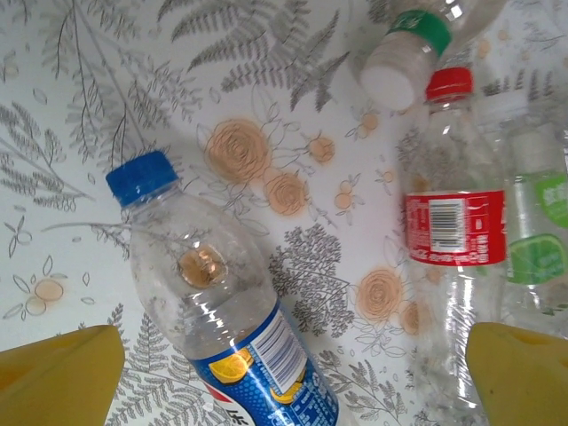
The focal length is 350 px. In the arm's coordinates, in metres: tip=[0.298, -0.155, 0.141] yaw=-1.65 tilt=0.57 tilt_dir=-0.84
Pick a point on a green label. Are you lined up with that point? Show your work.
Green label: at (421, 22)
Spot straight below the gripper: (223, 276)
Gap right in the image: about 0.121 m
Gap up in the image: about 0.141 m
Image right, in the arm's axes = (cos(yaw), sin(yaw)) = (cos(-1.65), sin(-1.65)) = (-0.079, -0.997)
Image up, in the arm's axes = (-sin(yaw), cos(yaw)) = (0.997, -0.079)
Move = gap right * image right + gap up * image up = 0.121 * (-0.079, -0.997) + 0.141 * (0.997, -0.079) = (0.131, -0.132) m
Target = tip + move = (0.298, -0.155) + (0.131, -0.132) = (0.429, -0.287) m
Distance to move = sqrt(0.131^2 + (-0.132)^2) = 0.186 m
Lined up (within 0.02 m)? 0.186 >= 0.02, so no
